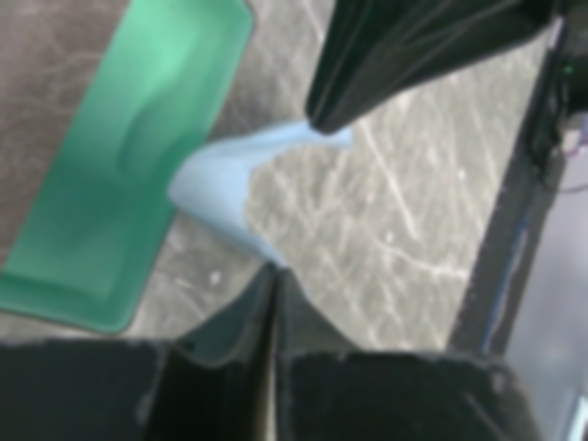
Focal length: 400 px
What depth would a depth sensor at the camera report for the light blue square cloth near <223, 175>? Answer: 16.0cm.
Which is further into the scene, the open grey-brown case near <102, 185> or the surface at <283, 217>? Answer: The surface at <283, 217>.
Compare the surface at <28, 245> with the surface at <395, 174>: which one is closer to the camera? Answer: The surface at <28, 245>.
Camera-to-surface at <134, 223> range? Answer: 17.7cm.
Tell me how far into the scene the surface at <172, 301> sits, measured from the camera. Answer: 19.5cm.
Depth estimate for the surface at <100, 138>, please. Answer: 16.6cm.
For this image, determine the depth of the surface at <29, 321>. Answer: 15.8cm.
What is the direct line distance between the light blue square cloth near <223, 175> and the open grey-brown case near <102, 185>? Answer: 5.4cm.
